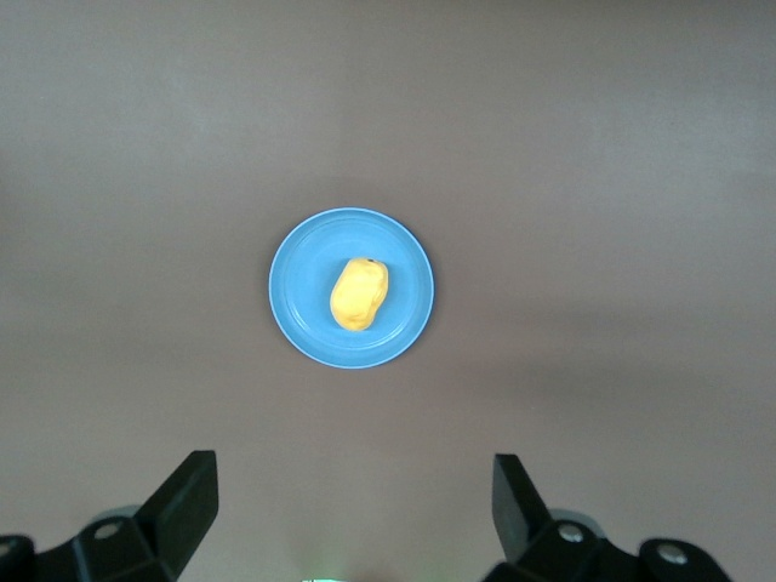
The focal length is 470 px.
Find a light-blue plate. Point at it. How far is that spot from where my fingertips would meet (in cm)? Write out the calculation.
Where the fingertips would meet: pixel (360, 463), depth ≈ 16.4 cm
Light-blue plate: pixel (311, 260), depth ≈ 57.5 cm
Forward = object depth − fingertip depth = 57.5 − 16.4 = 41.1 cm
Right of the fingertips ≈ -8.7 cm
Down from the fingertips ≈ -10.0 cm
Distance = √(forward² + right² + down²) = √(41.1² + (-8.7)² + (-10.0)²) = 43.2 cm
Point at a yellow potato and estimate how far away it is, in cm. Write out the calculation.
Pixel: (359, 291)
Edges: (342, 327), (375, 261)
Size in the image = √((375 − 342)² + (327 − 261)²) = 74 px
True size ≈ 8.8 cm
Depth = focal length × true size / size in the image = 470 × 8.8 / 74 = 55.9 cm
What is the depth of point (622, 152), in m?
0.549
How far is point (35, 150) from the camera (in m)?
0.561
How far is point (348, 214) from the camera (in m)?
0.555
